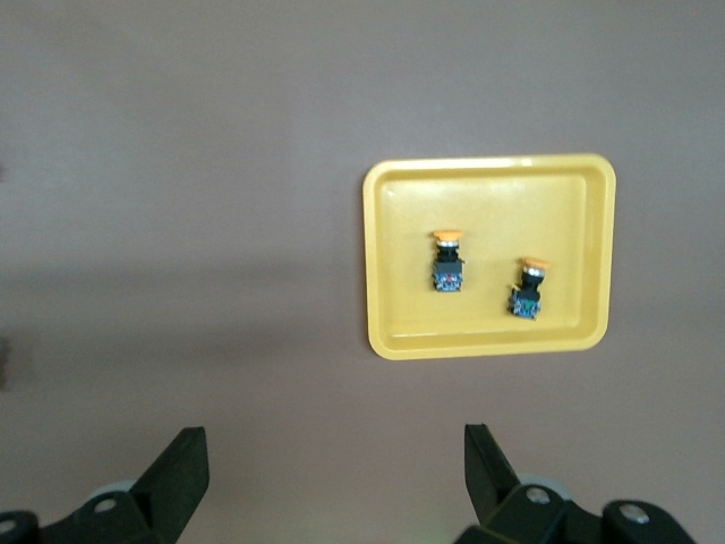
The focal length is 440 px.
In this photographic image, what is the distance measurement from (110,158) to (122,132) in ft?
0.12

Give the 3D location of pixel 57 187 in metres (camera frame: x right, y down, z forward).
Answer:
(-0.398, -0.111, 0.561)

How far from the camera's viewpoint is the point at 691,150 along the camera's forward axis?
0.60m

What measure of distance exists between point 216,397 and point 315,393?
0.14 meters

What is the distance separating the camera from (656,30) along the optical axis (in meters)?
0.57

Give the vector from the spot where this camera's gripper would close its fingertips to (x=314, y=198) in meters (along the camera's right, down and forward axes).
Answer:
(-0.056, -0.159, 0.418)

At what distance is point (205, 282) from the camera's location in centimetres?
59.2

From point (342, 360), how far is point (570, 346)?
319 mm

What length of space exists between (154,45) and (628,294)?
71.8 cm

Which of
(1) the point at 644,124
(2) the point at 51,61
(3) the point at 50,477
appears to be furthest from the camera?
(3) the point at 50,477

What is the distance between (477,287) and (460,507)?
1.132 ft

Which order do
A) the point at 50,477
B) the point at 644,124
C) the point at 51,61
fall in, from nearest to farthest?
the point at 51,61, the point at 644,124, the point at 50,477

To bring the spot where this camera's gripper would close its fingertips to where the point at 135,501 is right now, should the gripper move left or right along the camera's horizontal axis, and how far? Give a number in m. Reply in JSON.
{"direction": "left", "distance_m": 0.047}

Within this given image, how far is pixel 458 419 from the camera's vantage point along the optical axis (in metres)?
0.65

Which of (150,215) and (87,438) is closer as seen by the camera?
(150,215)

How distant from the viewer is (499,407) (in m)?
0.65

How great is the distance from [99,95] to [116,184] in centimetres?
11.0

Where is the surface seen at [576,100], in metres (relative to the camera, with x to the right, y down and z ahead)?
(0.280, -0.230, 0.577)

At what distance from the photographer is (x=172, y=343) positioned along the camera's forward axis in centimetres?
60.4

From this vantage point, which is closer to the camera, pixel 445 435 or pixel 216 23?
pixel 216 23

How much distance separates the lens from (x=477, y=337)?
617 millimetres

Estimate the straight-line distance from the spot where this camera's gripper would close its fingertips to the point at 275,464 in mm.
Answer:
540

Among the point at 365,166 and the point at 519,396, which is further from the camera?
the point at 519,396

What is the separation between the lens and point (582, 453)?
666mm

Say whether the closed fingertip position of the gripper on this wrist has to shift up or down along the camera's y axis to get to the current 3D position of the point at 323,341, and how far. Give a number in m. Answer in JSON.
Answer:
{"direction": "down", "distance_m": 0.035}

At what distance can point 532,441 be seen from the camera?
65.8 centimetres

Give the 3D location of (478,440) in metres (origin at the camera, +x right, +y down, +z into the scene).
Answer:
(0.035, 0.051, 0.134)
